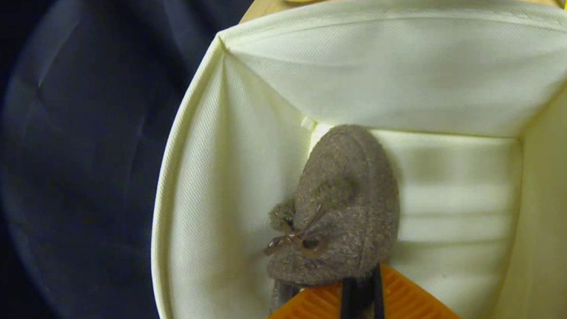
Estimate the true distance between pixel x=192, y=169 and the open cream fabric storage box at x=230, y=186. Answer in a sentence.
The straight-line distance between pixel x=192, y=169 and the open cream fabric storage box at x=230, y=186 is 3.4 centimetres.
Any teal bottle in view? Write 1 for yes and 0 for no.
0
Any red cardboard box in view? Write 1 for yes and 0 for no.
0
